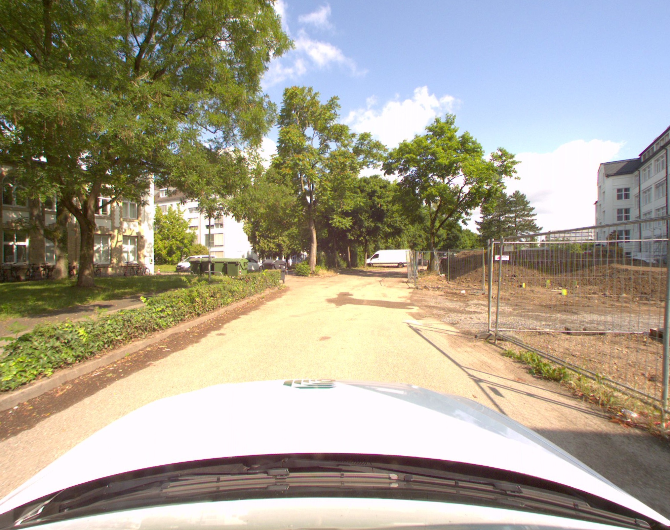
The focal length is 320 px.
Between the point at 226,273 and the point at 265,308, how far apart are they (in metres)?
13.3

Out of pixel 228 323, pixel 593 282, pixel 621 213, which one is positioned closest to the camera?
pixel 228 323

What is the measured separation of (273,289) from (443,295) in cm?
772

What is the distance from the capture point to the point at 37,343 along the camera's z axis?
4.95 metres

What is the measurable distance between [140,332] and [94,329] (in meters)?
0.81

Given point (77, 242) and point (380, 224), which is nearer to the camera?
point (77, 242)

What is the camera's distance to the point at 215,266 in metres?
22.4

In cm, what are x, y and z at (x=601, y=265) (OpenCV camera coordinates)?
(1352, -1, 1785)

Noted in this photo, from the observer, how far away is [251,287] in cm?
1173

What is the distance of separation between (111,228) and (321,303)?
21127 mm

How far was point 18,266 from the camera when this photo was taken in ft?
61.7

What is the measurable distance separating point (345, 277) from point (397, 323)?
18731 millimetres

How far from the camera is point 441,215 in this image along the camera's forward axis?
28.4m

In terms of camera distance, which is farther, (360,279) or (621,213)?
(621,213)

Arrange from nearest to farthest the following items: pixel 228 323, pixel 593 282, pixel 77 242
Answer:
pixel 228 323 < pixel 593 282 < pixel 77 242

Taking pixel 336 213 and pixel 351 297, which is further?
pixel 336 213

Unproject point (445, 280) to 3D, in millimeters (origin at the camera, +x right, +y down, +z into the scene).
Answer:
(7416, 1001, 22833)

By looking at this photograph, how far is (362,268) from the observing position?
132ft

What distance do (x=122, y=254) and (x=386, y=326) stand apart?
80.4 ft

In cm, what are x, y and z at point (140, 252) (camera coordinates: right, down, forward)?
(-1643, -101, 2557)

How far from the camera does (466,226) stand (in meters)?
28.2

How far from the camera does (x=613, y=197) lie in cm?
6694

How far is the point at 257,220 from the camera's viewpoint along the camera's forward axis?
13832 millimetres
